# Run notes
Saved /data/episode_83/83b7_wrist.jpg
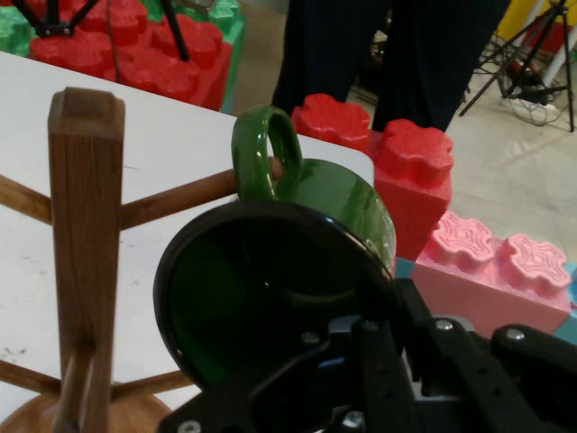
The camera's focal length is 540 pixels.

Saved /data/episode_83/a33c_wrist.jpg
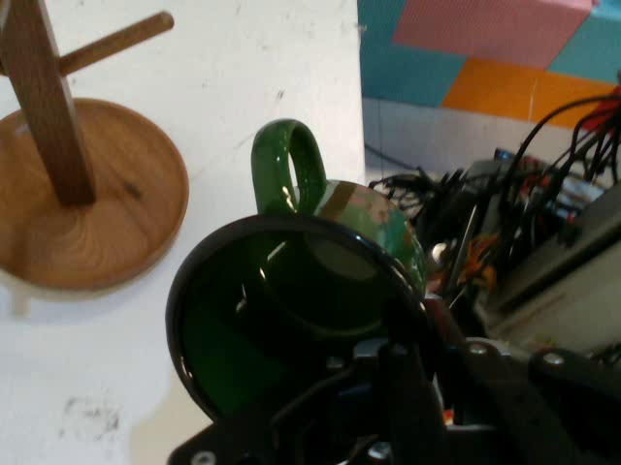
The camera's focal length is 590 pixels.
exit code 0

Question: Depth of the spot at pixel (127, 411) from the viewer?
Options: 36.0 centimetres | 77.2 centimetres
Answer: 36.0 centimetres

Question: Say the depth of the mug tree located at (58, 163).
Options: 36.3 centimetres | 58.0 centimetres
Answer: 36.3 centimetres

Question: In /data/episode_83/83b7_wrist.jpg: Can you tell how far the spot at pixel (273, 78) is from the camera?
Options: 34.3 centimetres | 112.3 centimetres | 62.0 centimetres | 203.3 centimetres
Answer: 203.3 centimetres

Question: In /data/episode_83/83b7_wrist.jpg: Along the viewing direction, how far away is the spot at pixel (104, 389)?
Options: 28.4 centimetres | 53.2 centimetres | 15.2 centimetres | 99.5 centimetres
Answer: 28.4 centimetres

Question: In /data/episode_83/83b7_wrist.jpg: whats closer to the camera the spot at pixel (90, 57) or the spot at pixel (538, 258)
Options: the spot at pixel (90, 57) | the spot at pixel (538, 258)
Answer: the spot at pixel (90, 57)

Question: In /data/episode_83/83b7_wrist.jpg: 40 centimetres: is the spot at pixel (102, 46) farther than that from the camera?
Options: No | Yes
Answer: Yes

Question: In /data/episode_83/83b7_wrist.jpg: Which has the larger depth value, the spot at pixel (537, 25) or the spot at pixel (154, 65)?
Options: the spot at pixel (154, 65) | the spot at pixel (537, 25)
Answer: the spot at pixel (537, 25)

